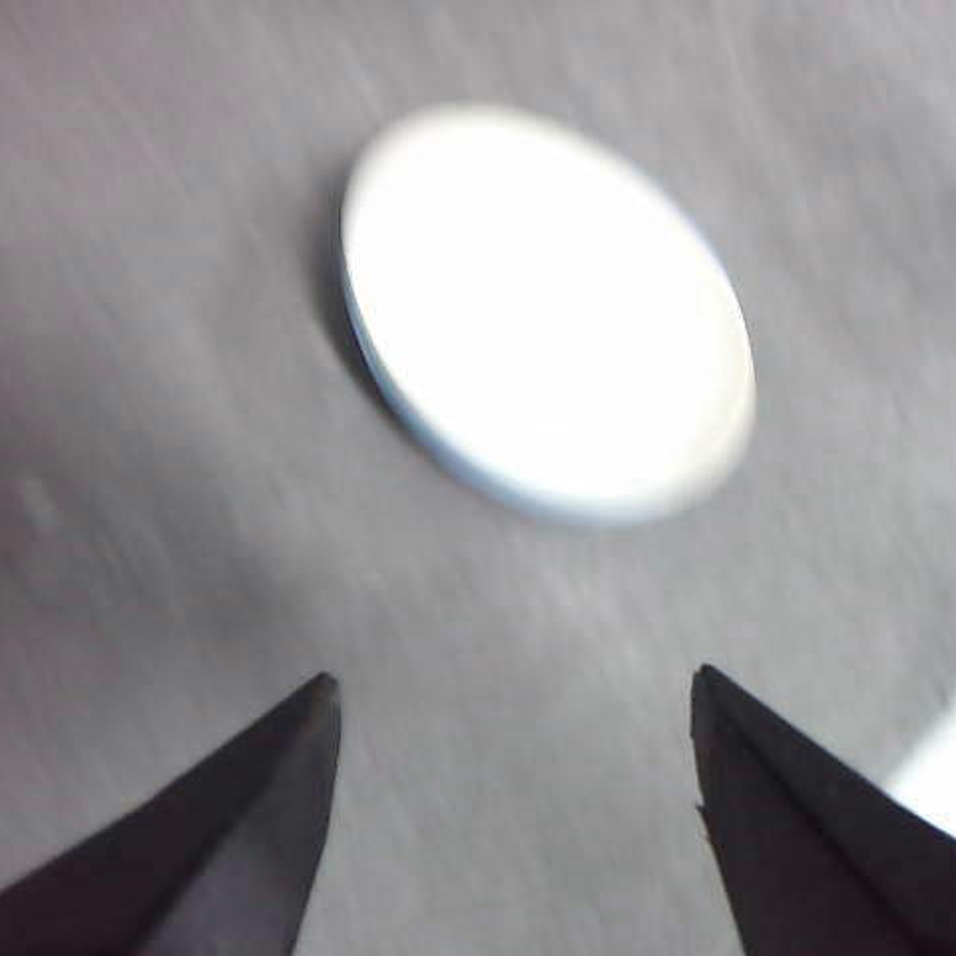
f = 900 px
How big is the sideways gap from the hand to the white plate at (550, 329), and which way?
0.5 inches right
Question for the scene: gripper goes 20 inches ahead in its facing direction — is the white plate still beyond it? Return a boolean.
False
